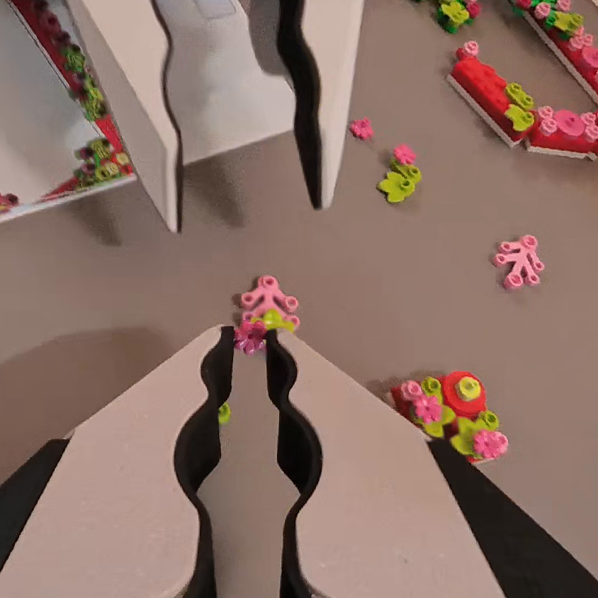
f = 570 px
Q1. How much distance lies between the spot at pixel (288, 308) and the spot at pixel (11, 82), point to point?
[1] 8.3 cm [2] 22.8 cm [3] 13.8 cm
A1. 3

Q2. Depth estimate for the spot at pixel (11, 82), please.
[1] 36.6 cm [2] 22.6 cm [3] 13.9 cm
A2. 2

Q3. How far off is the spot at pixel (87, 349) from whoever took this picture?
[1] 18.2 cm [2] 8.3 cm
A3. 1

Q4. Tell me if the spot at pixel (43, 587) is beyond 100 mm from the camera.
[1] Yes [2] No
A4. 2

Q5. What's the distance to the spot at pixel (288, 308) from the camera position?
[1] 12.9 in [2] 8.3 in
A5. 2

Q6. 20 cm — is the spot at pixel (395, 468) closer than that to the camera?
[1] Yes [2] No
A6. 1

